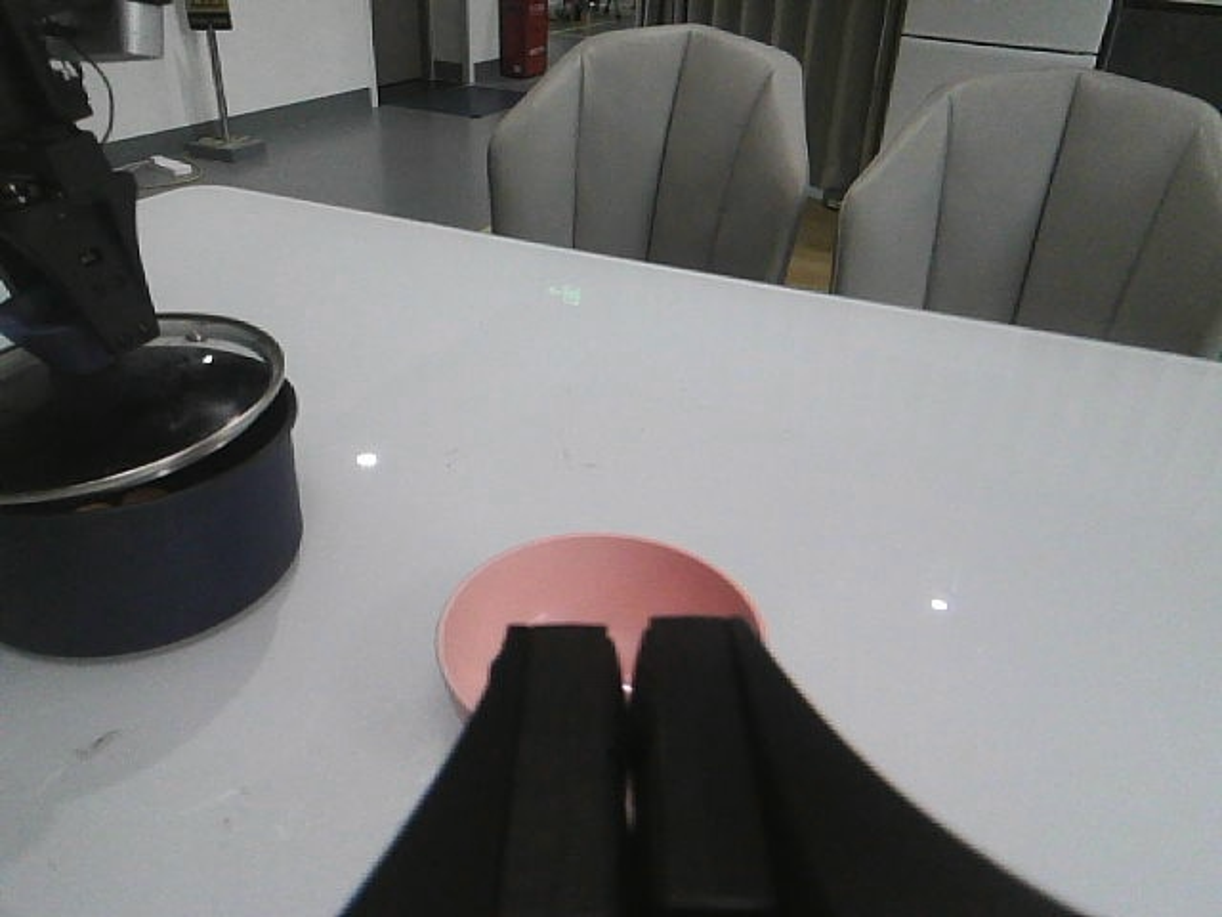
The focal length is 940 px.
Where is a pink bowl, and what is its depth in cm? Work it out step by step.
Pixel: (613, 581)
Edge pixels: (437, 635), (739, 589)
Span in pixels = sqrt((739 - 437)**2 + (635 - 589)**2) = 305 px
Physical span ~ 13.2 cm
Distance = focal length * physical span / span in pixels = 940 * 13.2 / 305 = 40.7 cm
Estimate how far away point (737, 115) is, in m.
1.294
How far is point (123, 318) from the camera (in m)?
0.404
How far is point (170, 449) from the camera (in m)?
0.423
